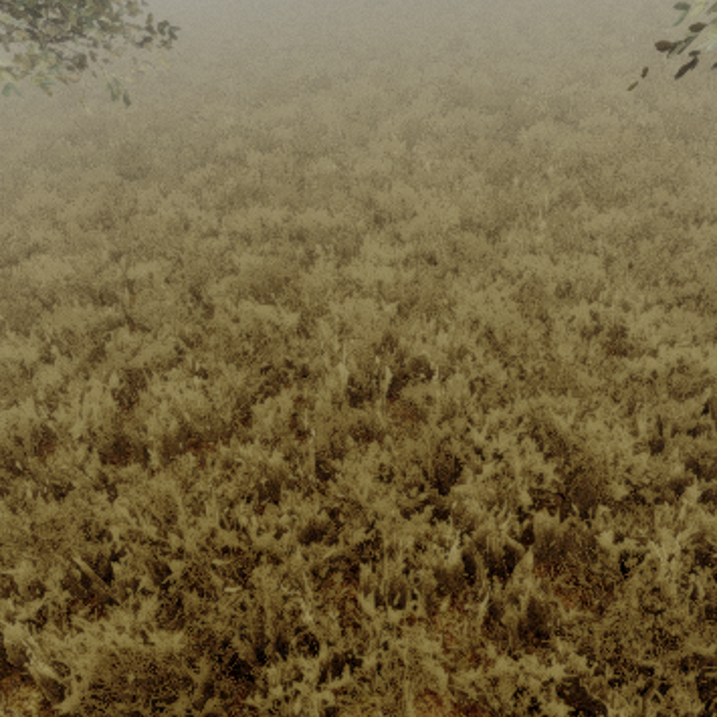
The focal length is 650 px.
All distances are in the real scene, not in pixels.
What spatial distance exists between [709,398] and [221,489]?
3.36 metres

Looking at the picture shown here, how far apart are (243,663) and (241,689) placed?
151mm

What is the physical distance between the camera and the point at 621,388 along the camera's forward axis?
447 centimetres

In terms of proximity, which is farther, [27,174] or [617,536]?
[27,174]

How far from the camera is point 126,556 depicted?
355 cm

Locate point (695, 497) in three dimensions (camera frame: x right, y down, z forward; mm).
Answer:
(1977, 828, 3829)

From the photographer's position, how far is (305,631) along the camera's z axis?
325cm

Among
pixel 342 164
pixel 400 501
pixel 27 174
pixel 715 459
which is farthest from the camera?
pixel 27 174

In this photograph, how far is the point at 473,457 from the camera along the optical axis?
405 centimetres

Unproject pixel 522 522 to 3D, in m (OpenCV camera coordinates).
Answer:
(1.05, 1.06, 4.15)

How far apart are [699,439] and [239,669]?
3.20 m

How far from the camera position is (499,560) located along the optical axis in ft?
12.2

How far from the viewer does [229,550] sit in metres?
3.85

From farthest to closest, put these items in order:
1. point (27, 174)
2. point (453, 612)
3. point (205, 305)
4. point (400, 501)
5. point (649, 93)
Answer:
point (649, 93), point (27, 174), point (205, 305), point (400, 501), point (453, 612)

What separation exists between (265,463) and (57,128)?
38.8 feet

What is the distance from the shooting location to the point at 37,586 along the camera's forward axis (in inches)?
148

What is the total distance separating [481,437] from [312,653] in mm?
1614

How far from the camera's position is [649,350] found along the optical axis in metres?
5.00

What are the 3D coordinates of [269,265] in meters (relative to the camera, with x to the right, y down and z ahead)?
(-0.86, -0.88, 6.24)

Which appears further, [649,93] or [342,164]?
[649,93]

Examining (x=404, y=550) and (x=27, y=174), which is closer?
(x=404, y=550)

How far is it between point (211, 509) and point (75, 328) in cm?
299

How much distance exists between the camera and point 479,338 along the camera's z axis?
218 inches
